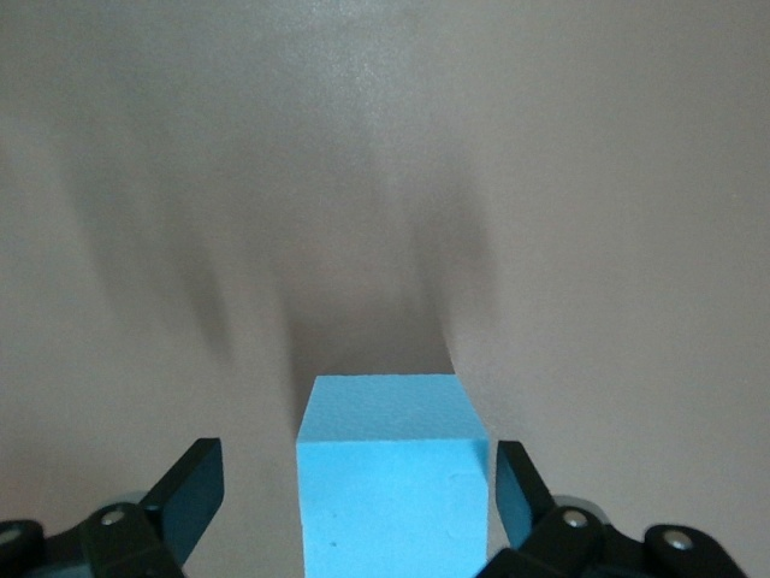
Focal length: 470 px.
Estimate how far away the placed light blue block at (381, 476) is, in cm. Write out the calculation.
True size ~ 5.8 cm
Edge pixels: (298, 476), (486, 476)
Size in pixels = 486 - 298 = 188 px
Distance = focal length * true size / size in pixels = 470 * 5.8 / 188 = 14.5 cm
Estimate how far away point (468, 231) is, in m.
0.192
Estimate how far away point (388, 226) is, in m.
0.191
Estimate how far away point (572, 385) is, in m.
0.205
